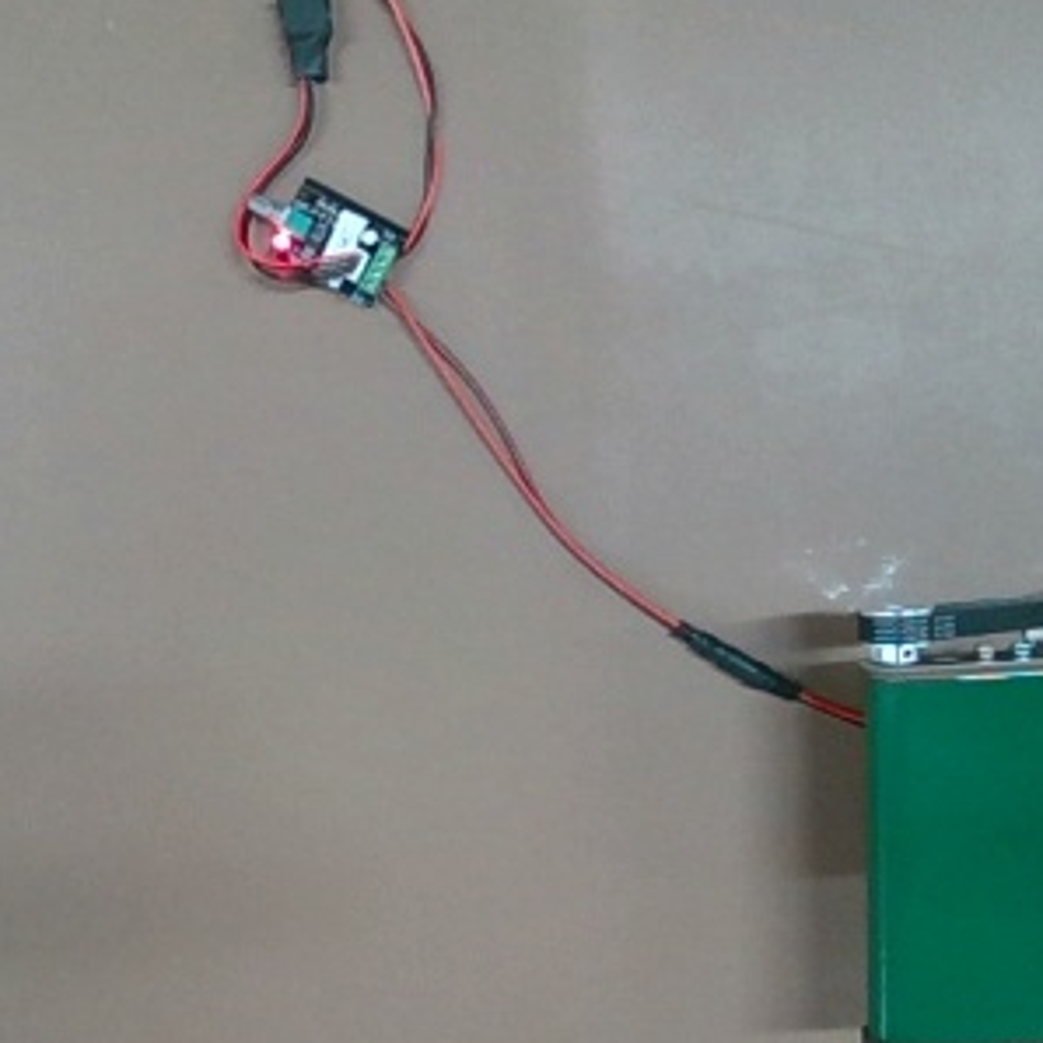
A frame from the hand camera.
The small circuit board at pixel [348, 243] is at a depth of 0.56 m.
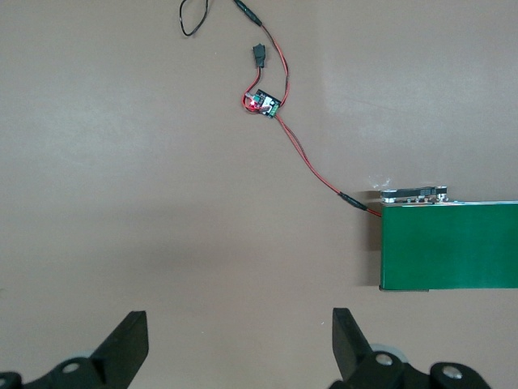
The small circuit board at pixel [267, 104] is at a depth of 0.57 m.
